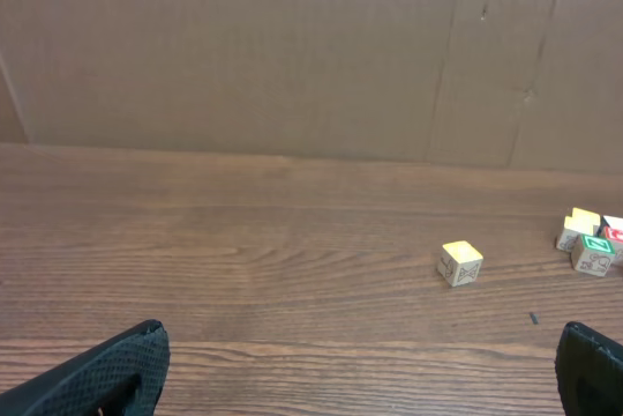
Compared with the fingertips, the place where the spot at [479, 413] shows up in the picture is lower.
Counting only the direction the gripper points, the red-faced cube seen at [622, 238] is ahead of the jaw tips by 29 centimetres.
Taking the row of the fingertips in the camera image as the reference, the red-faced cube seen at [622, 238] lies above it.
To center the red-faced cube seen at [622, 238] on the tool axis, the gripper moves 29 centimetres right and 14 centimetres down.
